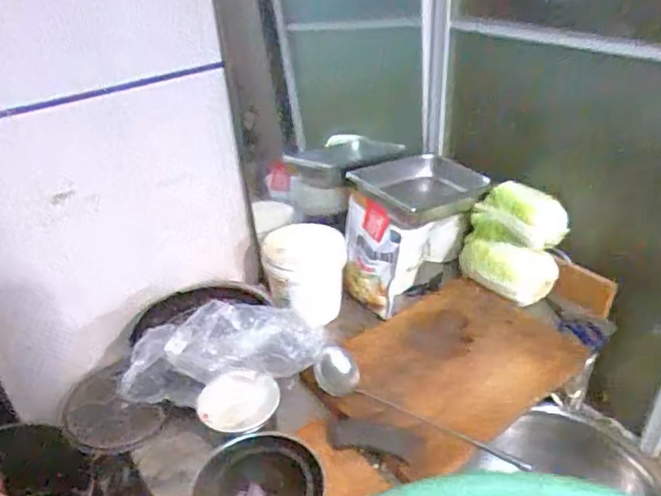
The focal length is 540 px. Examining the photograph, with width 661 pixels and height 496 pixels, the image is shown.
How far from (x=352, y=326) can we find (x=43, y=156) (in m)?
0.794

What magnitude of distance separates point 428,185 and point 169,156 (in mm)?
706

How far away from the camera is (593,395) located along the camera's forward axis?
1.665 metres

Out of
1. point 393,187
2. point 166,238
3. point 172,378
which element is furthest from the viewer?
point 393,187

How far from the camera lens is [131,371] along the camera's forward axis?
1.024 metres

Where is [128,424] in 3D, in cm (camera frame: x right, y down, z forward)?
(-42.6, 37.2, 114.4)

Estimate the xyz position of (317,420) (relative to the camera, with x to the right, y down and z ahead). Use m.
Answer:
(-0.026, 0.350, 1.101)

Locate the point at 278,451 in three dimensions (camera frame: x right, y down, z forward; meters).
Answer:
(-0.096, 0.375, 1.001)

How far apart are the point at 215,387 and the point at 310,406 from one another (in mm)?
218

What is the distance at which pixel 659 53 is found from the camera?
1158 millimetres

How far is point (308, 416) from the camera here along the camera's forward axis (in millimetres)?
1110

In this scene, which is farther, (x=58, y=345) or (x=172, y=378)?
(x=58, y=345)

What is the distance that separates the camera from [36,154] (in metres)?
1.068

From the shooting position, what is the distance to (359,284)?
4.540 feet

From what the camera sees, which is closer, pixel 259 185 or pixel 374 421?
pixel 374 421

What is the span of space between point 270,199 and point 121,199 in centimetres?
48.1

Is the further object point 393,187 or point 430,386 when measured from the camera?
point 393,187

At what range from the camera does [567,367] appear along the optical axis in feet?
3.975

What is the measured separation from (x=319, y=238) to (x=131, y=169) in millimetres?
479

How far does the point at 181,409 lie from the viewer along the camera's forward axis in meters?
1.082

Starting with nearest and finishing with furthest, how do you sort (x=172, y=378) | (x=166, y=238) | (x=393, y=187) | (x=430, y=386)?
(x=172, y=378) → (x=430, y=386) → (x=166, y=238) → (x=393, y=187)

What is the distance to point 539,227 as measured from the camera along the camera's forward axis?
138.5cm

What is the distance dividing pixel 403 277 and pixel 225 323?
0.504m
